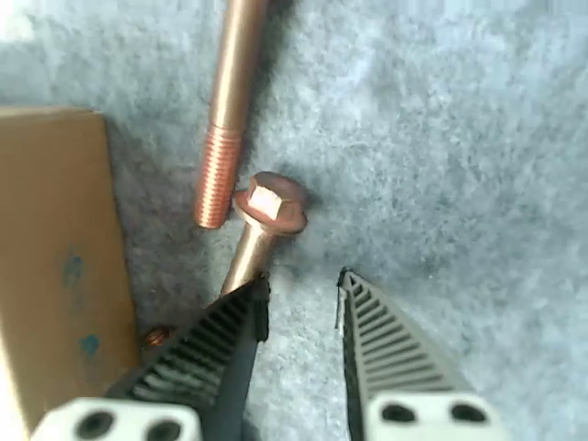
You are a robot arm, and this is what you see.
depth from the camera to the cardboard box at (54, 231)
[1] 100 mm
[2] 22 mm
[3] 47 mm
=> 1
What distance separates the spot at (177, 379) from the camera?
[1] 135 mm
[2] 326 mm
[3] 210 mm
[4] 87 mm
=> 4
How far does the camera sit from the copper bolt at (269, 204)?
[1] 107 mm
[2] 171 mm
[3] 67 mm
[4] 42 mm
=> 1
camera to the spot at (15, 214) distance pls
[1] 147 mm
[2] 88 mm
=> 2
